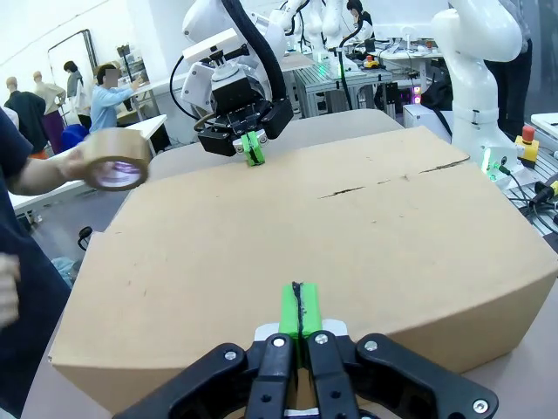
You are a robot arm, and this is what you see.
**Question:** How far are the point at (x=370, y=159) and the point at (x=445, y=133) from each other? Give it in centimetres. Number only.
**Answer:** 193.0

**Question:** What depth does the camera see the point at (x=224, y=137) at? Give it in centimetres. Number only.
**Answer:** 35.6

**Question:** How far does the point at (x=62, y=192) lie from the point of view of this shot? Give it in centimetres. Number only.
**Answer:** 84.7

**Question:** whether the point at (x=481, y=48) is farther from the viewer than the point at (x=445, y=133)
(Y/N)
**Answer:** N

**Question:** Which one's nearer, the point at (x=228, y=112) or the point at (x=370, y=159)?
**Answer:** point at (x=370, y=159)

